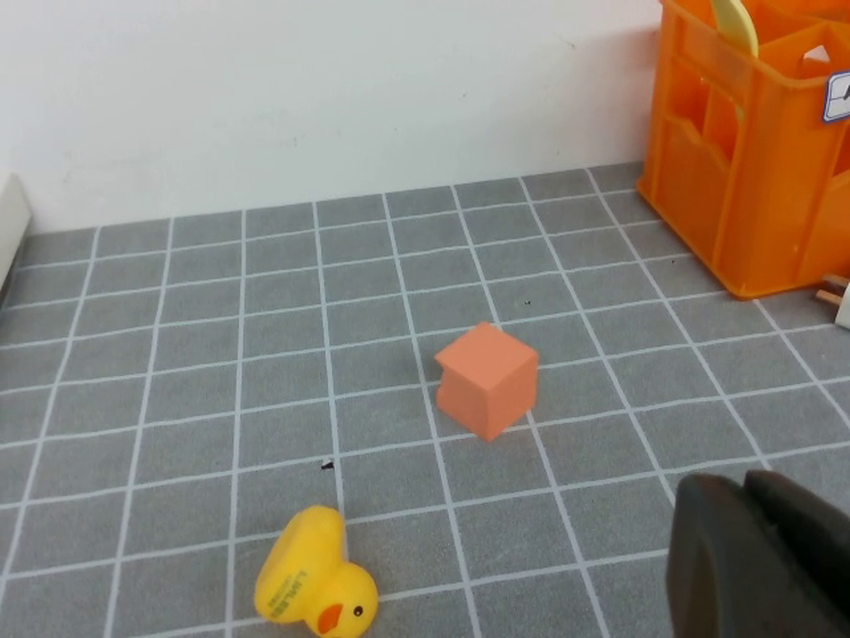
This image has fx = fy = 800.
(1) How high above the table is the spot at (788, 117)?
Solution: Around 0.116 m.
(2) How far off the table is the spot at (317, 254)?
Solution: Around 0.000 m.
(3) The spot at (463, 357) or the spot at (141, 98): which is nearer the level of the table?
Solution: The spot at (463, 357).
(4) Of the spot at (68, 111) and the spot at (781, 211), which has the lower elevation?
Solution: The spot at (781, 211).
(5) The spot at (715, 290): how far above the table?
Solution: Around 0.000 m.
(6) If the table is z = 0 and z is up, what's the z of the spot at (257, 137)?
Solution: Around 0.053 m.
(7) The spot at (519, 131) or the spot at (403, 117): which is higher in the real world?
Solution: The spot at (403, 117).
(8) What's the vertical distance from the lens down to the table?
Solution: Around 0.301 m.
